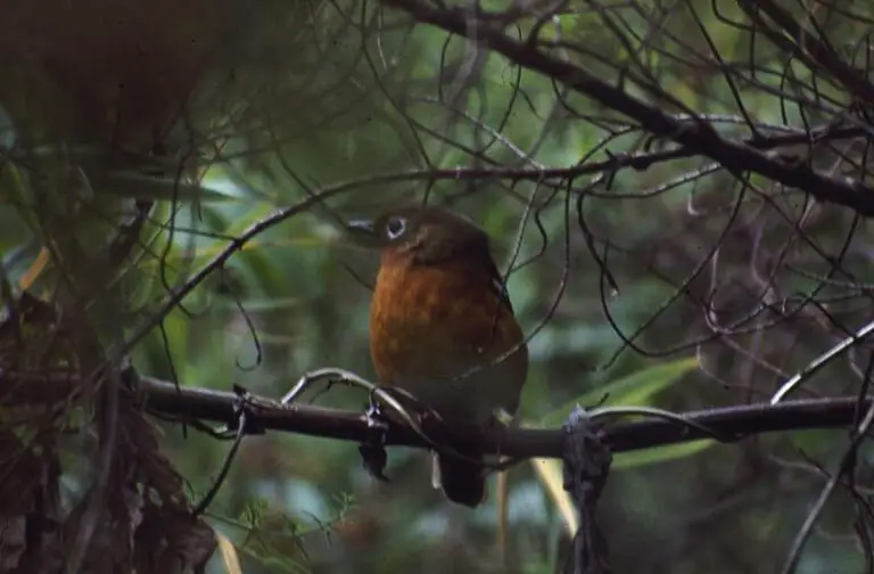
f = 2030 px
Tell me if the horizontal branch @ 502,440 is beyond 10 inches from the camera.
Yes.
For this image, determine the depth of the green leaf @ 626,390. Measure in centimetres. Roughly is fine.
97
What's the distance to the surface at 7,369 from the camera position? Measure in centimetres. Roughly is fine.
69
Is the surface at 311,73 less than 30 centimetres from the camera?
No.
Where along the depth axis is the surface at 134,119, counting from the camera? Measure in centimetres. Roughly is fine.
66
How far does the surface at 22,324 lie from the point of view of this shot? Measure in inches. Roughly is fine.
28
